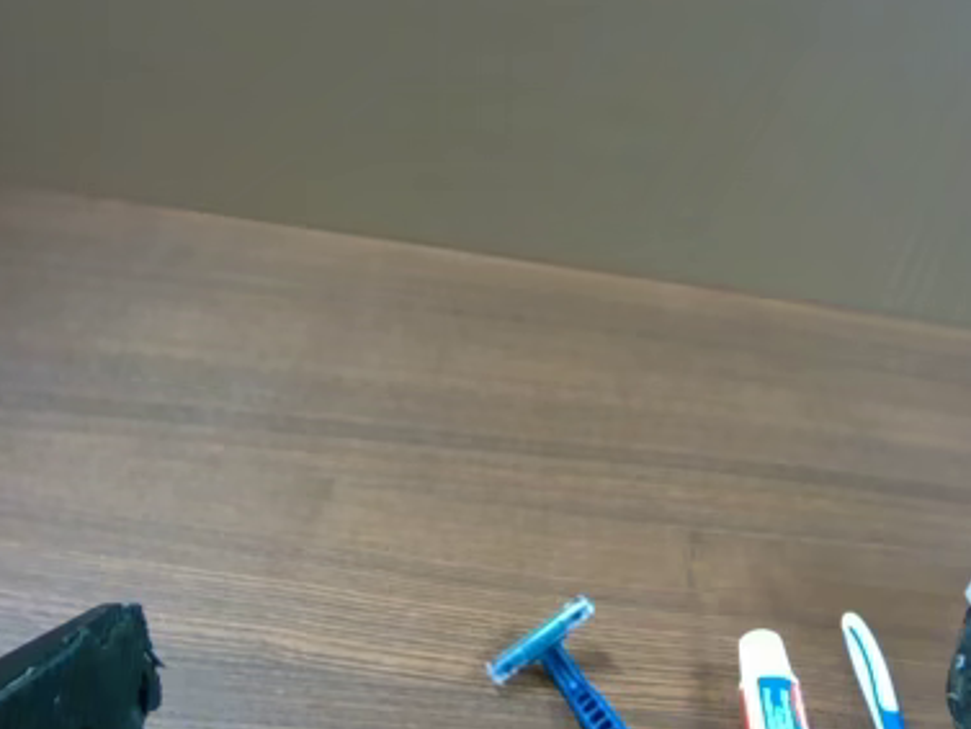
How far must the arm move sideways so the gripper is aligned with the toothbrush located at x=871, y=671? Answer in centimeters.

Roughly 11.9 cm to the right for the toothbrush located at x=871, y=671.

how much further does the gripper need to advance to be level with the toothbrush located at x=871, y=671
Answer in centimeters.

Something like 15.7 cm.

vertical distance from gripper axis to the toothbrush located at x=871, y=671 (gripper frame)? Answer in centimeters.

The toothbrush located at x=871, y=671 is 17.3 cm down.

